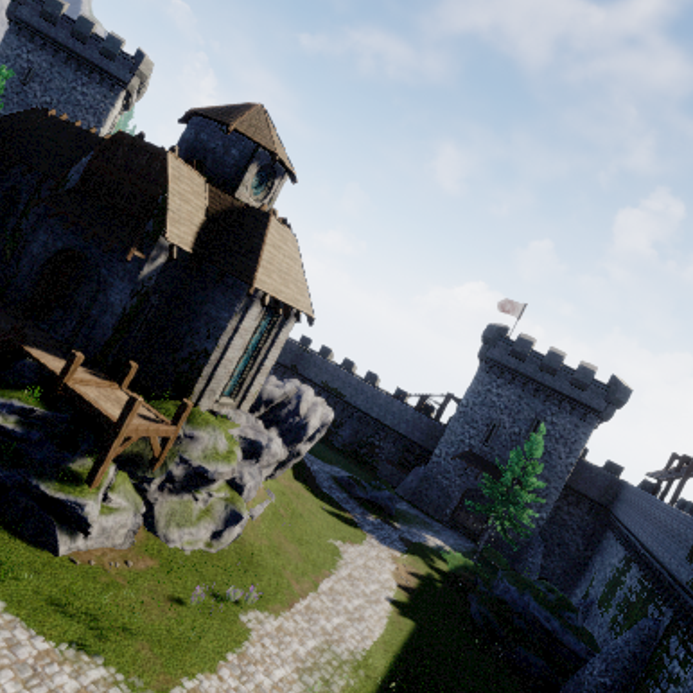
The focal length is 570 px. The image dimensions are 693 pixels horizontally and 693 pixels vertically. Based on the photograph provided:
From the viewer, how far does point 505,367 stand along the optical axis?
51.3m

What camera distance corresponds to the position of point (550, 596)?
109 ft

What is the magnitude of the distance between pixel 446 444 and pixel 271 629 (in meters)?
34.0

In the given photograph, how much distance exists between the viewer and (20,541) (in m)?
16.4

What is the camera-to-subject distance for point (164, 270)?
23.0 metres

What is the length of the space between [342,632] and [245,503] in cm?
601

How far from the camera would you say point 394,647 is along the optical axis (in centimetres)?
2432

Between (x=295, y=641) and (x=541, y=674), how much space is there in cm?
1553

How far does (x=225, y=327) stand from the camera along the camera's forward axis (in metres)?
23.6

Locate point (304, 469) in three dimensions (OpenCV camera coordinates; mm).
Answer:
(-3106, 8281, 39953)

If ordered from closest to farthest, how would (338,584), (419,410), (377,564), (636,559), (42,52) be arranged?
(338,584)
(377,564)
(636,559)
(42,52)
(419,410)

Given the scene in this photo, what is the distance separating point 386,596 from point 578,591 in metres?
25.7

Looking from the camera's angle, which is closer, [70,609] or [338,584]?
[70,609]

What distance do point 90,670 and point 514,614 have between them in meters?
24.7

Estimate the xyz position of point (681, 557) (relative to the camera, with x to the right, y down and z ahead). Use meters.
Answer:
(14.13, 8.91, 27.34)

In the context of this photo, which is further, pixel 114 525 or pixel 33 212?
pixel 33 212

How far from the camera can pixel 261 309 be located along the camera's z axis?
1000 inches

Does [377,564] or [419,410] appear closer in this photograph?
[377,564]

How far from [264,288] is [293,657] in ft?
44.0

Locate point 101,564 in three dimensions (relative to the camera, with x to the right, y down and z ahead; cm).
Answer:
(-771, 676, 1773)

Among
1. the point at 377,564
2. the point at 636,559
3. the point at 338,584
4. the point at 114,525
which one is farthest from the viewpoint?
the point at 636,559

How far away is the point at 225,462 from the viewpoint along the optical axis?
73.6ft

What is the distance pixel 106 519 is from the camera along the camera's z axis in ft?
60.1
